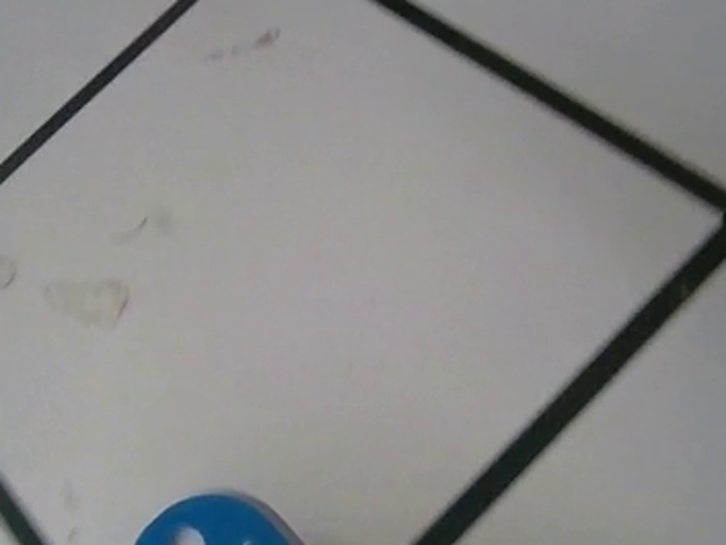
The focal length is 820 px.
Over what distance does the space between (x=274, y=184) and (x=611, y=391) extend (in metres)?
0.059

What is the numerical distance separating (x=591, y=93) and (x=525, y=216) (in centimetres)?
2.2

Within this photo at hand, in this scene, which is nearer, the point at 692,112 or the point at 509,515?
the point at 509,515

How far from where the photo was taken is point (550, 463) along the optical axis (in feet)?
0.333

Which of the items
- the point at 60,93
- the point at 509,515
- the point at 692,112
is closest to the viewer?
the point at 509,515

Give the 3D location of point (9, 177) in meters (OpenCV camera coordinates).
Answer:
(-0.063, -0.017, 0.142)

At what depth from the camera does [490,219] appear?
0.389ft

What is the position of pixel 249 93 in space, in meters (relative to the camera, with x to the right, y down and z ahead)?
(-0.019, -0.030, 0.139)

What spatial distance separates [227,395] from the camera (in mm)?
114

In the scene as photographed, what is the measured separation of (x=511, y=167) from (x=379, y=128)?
0.072 ft

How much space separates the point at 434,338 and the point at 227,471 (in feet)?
0.111

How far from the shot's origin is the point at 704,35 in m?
0.125

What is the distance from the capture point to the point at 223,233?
12.7 centimetres

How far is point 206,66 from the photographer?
144 mm

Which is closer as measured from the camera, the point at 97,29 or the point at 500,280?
the point at 500,280

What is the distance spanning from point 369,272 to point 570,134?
0.116 ft

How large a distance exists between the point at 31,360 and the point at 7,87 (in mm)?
59

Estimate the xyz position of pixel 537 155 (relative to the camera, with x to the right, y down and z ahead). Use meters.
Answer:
(0.025, -0.017, 0.122)

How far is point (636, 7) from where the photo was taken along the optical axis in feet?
0.426

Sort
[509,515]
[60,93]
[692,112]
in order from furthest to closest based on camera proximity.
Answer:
[60,93] > [692,112] > [509,515]

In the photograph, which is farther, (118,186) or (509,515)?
(118,186)

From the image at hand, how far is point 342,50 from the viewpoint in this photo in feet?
0.455

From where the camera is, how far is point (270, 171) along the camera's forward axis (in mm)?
130
